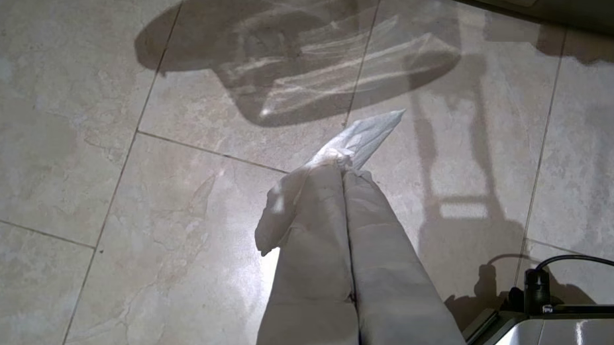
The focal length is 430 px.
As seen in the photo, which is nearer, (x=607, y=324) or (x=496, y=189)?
(x=607, y=324)

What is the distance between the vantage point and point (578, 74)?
781 mm

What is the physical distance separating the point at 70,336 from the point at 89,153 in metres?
0.302

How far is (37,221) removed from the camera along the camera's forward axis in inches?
27.40

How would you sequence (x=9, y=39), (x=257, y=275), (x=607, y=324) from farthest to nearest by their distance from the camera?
(x=9, y=39) → (x=257, y=275) → (x=607, y=324)

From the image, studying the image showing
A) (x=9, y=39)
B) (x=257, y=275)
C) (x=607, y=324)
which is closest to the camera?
(x=607, y=324)

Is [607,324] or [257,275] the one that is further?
[257,275]

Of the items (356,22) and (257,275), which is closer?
(257,275)

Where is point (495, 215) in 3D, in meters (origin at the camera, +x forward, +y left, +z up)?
(0.724, -0.317, -0.073)

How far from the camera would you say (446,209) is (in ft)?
2.374

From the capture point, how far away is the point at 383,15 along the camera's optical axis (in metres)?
0.792

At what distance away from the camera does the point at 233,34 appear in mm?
776

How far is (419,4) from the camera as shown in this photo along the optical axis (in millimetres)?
799

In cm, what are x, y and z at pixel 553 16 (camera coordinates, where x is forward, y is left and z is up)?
(76.6, -42.8, 27.0)

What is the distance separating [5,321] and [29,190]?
21.5cm

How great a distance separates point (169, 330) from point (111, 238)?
17.9cm

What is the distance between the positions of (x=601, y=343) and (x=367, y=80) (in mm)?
514

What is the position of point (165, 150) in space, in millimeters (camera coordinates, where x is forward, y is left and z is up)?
(729, 241, 37)

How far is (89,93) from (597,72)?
902 mm

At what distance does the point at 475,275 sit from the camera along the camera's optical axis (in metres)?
0.701

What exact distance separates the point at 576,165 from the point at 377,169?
1.146ft

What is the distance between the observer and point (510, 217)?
2.374ft

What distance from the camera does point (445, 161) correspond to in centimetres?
74.1
